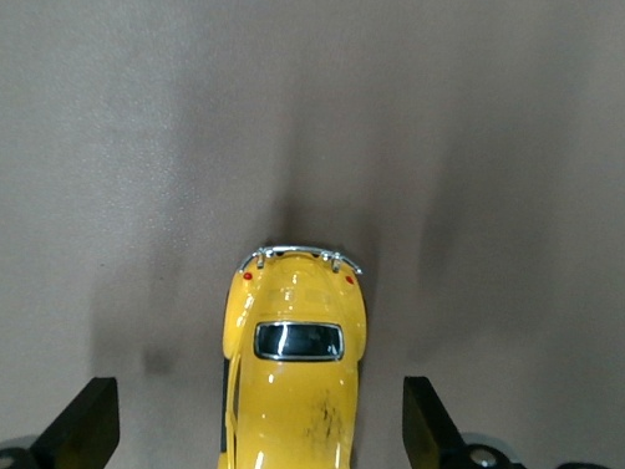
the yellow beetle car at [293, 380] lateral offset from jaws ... 0.4 in right
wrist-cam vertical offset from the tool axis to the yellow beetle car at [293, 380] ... 0.8 in up
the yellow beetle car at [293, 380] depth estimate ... 5.0 in
